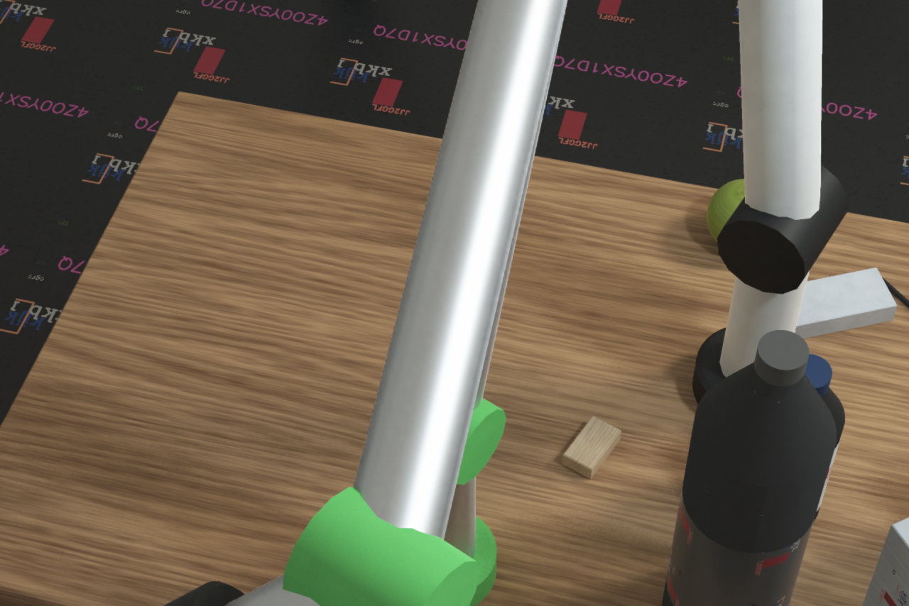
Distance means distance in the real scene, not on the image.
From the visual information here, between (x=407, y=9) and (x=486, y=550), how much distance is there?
70.52 inches

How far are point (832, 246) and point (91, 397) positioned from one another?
2.096 ft

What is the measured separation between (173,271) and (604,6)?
1.593 meters

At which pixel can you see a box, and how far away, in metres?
(844, 303), 1.383 metres

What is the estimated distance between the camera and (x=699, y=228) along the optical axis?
4.806 feet

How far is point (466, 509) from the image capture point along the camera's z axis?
3.779ft

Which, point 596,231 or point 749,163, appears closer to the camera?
point 749,163

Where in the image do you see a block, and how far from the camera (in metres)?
(591, 447), 1.301 metres

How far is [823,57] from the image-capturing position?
2.787m

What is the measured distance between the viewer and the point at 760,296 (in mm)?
1225

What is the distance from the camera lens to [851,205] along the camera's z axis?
2.574 meters

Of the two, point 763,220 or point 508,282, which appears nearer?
point 763,220

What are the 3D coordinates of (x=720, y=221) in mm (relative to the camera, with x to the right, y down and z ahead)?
(224, -68, 1412)

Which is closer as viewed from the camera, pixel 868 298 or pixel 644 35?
pixel 868 298

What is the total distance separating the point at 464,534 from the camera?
1175mm

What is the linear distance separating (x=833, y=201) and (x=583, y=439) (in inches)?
10.72

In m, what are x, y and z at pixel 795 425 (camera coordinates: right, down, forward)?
(0.204, 0.073, 1.004)

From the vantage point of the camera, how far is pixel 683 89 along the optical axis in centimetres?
274.1

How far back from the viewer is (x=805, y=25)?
1.048m
